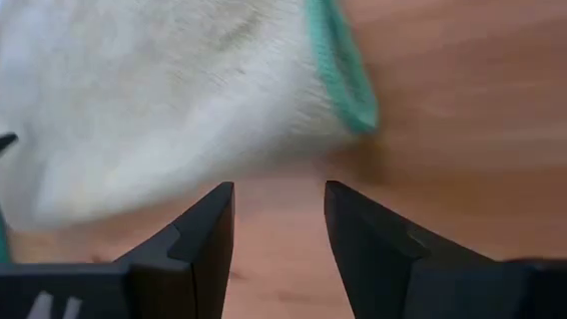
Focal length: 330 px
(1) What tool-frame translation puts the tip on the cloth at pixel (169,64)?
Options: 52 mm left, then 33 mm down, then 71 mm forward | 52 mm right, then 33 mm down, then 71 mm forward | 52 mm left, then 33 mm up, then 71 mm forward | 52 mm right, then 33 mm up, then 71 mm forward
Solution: 52 mm left, then 33 mm up, then 71 mm forward
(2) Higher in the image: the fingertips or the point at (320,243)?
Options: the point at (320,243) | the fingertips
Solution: the fingertips
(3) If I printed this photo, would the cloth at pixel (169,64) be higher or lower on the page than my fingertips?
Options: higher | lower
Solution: higher
